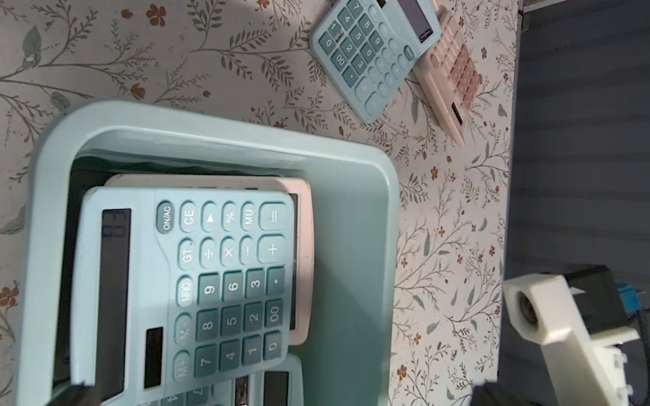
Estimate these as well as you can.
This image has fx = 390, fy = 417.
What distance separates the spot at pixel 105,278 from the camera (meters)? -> around 0.20 meters
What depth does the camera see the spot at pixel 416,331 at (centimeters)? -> around 54 centimeters
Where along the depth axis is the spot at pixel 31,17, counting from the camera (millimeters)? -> around 236 millimeters
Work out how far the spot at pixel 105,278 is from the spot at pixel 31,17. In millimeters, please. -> around 179 millimeters
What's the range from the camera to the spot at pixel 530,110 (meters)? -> around 0.76 meters
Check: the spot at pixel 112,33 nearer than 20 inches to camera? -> yes
